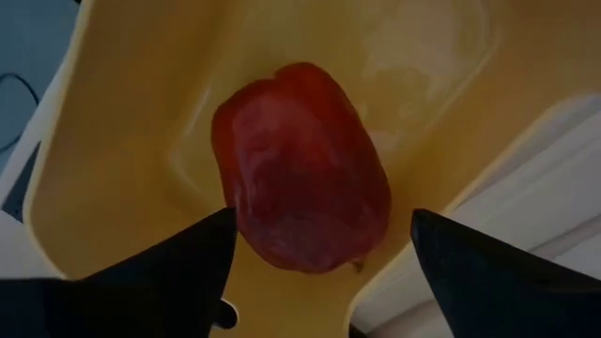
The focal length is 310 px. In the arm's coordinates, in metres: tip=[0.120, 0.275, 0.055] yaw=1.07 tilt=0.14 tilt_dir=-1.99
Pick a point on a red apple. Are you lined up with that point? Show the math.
Red apple: at (300, 169)
Going straight down, the gripper lands at: (331, 225)
Gap right in the picture ≈ -0.011 m
Gap up in the picture ≈ 0.022 m
Picture right, in the arm's axes = (cos(yaw), sin(yaw)) = (cos(1.07), sin(1.07)) = (0.480, 0.877)
Picture up, in the arm's axes = (-sin(yaw), cos(yaw)) = (-0.877, 0.480)
Move = gap right × picture right + gap up × picture up = -0.011 × (0.480, 0.877) + 0.022 × (-0.877, 0.480) = (-0.025, 0.001) m
Goal = tip + move = (0.120, 0.275) + (-0.025, 0.001) = (0.095, 0.276) m
Length of the move = √((-0.025)² + 0.001²) = 0.025 m
Lined up (within 0.02 m)? 0.025 ≥ 0.02, so no
